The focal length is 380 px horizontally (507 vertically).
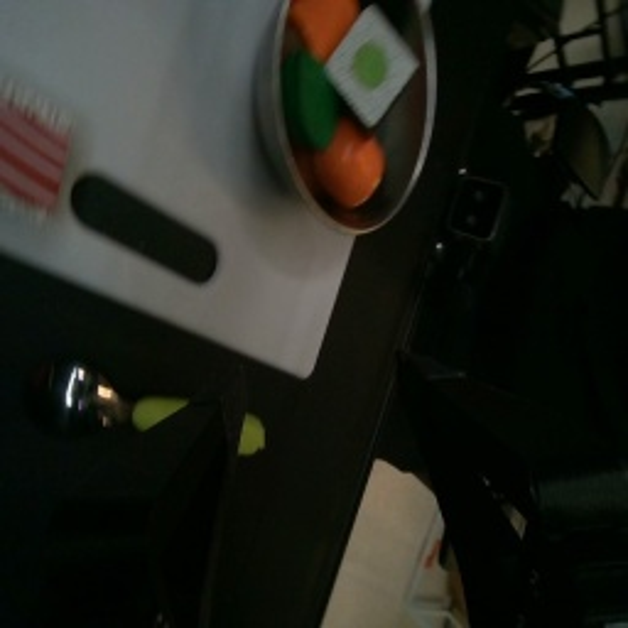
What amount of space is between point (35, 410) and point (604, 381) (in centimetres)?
57.5

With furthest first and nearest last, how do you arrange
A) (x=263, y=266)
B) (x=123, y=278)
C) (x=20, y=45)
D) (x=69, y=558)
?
(x=263, y=266)
(x=123, y=278)
(x=20, y=45)
(x=69, y=558)

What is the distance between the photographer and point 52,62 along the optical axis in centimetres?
17.0

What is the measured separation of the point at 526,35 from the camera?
70.6 centimetres

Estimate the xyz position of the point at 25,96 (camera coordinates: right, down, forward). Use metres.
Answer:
(-0.124, -0.073, 0.166)

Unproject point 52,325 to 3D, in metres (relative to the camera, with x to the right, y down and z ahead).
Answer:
(-0.127, 0.003, 0.189)

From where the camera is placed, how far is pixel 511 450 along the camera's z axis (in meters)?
0.078

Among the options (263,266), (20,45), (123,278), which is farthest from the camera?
(263,266)

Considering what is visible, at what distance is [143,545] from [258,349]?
19.5cm

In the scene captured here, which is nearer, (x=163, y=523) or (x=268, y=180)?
(x=163, y=523)

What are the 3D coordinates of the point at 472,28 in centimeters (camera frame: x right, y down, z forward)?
(14.5, -19.0, 33.2)

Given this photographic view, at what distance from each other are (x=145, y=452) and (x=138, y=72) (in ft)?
0.531

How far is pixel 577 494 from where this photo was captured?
0.233ft

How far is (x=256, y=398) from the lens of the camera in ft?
0.894

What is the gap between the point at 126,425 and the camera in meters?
0.220

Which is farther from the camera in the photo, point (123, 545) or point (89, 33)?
point (89, 33)

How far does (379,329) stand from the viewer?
1.097 ft

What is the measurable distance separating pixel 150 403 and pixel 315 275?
12.9 centimetres

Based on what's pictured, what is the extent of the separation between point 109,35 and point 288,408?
205 millimetres

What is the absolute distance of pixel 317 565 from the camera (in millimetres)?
343

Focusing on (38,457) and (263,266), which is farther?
(263,266)

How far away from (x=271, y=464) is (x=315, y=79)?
20.3cm

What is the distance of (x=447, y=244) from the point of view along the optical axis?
0.355 meters
